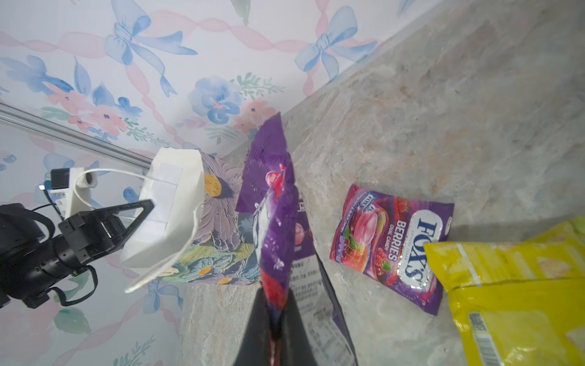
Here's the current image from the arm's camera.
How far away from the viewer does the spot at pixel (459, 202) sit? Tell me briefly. The spot at pixel (459, 202) sits 278 mm from the camera.
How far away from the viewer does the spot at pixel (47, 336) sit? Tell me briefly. The spot at pixel (47, 336) sits 476 mm from the camera.
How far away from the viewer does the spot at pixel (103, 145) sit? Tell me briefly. The spot at pixel (103, 145) sits 679 mm from the camera.
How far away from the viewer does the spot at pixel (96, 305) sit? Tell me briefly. The spot at pixel (96, 305) sits 556 mm from the camera.
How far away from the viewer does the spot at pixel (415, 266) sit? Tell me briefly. The spot at pixel (415, 266) sits 269 mm from the camera.
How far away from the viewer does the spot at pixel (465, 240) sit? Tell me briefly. The spot at pixel (465, 240) sits 263 mm from the camera.
